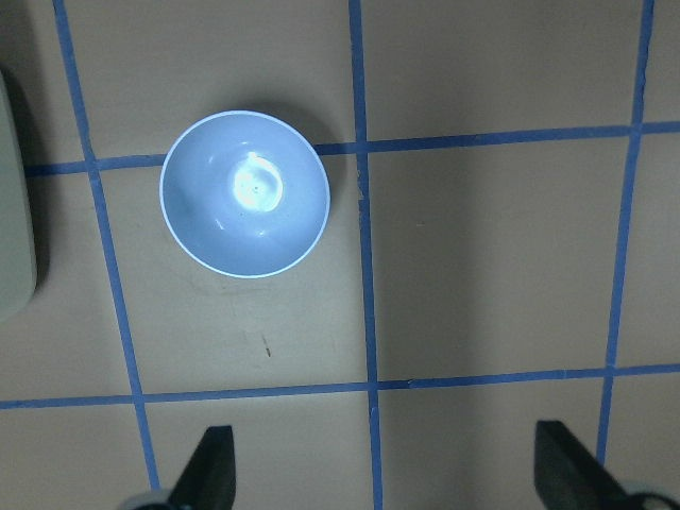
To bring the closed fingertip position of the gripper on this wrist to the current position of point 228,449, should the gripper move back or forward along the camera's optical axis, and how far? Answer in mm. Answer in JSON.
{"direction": "back", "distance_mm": 21}

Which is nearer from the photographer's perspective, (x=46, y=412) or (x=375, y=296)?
(x=375, y=296)

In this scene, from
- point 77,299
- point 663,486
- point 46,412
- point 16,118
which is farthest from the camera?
point 663,486

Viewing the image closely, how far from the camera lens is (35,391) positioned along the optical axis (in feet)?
1.644

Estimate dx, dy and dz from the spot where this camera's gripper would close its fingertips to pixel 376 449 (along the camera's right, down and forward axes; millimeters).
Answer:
(23, 148, 363)

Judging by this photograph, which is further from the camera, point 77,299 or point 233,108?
point 77,299

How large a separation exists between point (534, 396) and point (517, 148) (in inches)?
10.01

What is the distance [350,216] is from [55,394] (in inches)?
13.86

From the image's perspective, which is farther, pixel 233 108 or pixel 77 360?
pixel 77 360

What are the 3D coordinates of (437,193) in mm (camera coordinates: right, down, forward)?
(86, -57, 448)

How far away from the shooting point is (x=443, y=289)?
1.554 feet

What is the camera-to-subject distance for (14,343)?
1.593 feet

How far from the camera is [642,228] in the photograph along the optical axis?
0.458 metres

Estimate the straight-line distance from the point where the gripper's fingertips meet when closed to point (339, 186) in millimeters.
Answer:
313

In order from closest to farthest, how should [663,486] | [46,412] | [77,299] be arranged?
[77,299] < [46,412] < [663,486]

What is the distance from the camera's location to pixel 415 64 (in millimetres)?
417

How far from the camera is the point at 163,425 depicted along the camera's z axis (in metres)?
0.513

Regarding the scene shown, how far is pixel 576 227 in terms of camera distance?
18.00 inches

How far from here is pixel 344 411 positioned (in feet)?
1.674

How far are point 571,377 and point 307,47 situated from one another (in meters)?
0.407

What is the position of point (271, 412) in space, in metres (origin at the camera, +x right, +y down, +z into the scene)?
(-0.074, 0.161, 0.510)

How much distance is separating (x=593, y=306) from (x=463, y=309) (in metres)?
0.126

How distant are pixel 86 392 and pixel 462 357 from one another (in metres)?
0.383

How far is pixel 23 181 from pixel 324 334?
11.76 inches

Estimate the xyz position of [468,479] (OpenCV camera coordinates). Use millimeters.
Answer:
(136, 242, 535)

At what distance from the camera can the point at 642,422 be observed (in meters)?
0.517

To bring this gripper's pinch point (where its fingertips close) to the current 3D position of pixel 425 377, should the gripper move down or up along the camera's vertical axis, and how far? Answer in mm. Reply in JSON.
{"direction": "down", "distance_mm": 65}
